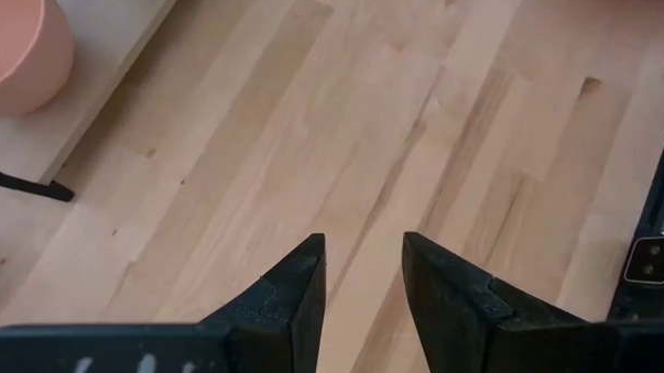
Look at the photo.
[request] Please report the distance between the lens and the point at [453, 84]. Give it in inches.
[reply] approximately 14.9 inches
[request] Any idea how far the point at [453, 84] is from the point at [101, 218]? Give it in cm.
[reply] approximately 39.3 centimetres
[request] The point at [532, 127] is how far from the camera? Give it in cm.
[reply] approximately 36.0 centimetres
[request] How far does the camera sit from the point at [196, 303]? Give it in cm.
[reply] approximately 33.9 centimetres
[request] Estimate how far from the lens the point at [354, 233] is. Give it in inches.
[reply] approximately 13.6 inches
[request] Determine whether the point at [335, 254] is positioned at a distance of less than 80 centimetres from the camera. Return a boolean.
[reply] true
